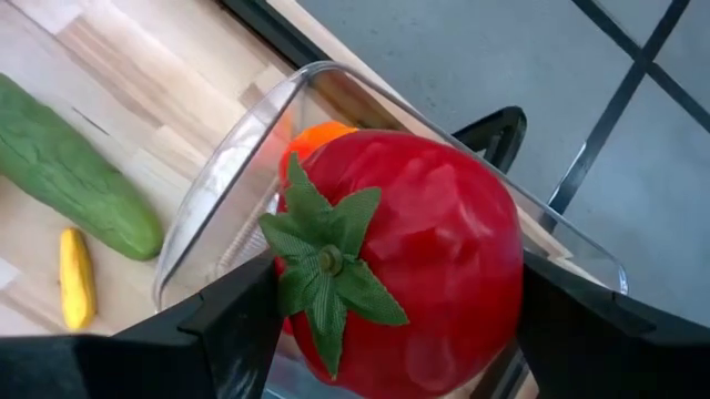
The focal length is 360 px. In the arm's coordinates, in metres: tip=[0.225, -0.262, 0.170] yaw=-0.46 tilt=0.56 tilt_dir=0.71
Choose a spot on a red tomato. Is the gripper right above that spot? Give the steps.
Red tomato: pixel (411, 255)
Where the gripper would land: (394, 263)
Offset right in the picture ≈ -0.008 m, after correcting for the viewing angle (in raw pixels, the point is right of the landing spot)
Offset up in the picture ≈ 0.003 m
Picture right, in the arm's axes = (cos(yaw), sin(yaw)) = (cos(-0.46), sin(-0.46)) = (0.896, -0.444)
Picture up, in the arm's axes = (-sin(yaw), cos(yaw)) = (0.444, 0.896)
Move = offset right × picture right + offset up × picture up = -0.008 × (0.896, -0.444) + 0.003 × (0.444, 0.896) = (-0.006, 0.006) m
Goal = tip + move = (0.225, -0.262) + (-0.006, 0.006) = (0.219, -0.256) m
Distance to move = √((-0.006)² + 0.006²) = 0.008 m
Lined up (within 0.02 m)? 0.008 < 0.02, so yes
